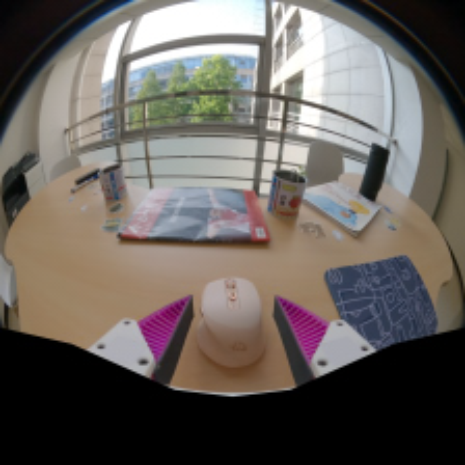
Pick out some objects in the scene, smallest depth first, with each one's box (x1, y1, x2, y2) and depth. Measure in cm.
pink computer mouse: [197, 278, 266, 367]; 15.2 cm
small sticker: [255, 226, 266, 239]; 31.6 cm
small sticker: [102, 218, 122, 232]; 32.7 cm
printed mug: [268, 170, 307, 218]; 32.8 cm
small sticker: [299, 222, 326, 239]; 35.0 cm
black cylinder: [359, 143, 390, 201]; 48.5 cm
white chair: [305, 141, 345, 187]; 116.5 cm

